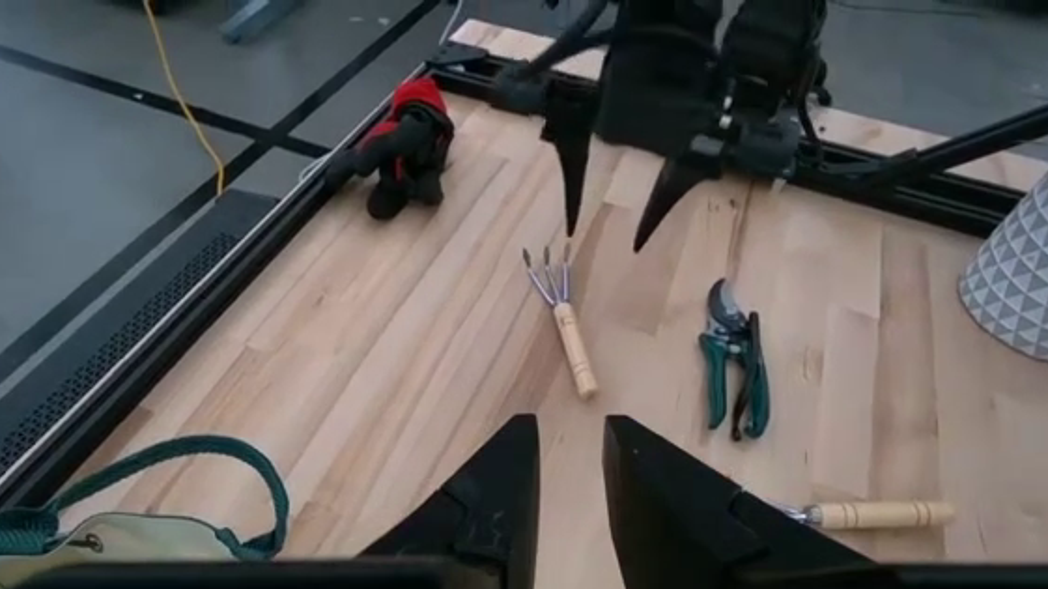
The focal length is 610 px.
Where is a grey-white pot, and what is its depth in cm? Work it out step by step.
Pixel: (1033, 287)
Opposite edges: (1034, 187), (1034, 356)
Size in pixels = 356 - 187 = 169 px
Real size ≈ 14.3 cm
Depth = focal length · real size / size in pixels = 610 · 14.3 / 169 = 51.6 cm
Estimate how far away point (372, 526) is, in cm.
40.0
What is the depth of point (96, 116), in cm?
208.1
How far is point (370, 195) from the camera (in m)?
0.584
